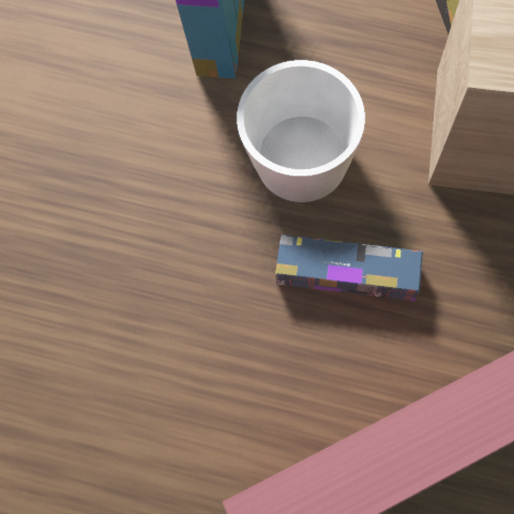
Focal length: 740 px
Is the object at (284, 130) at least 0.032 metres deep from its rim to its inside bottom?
Yep.

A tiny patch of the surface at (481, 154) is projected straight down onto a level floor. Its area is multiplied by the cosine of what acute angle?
90°.

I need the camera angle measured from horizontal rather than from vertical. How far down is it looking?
73°.

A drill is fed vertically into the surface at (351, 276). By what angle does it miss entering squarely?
2°.

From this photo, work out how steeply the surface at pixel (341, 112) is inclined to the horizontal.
83°.

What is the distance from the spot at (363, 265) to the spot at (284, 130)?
0.094 metres.

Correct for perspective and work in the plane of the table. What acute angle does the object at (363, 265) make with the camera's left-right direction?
8°.

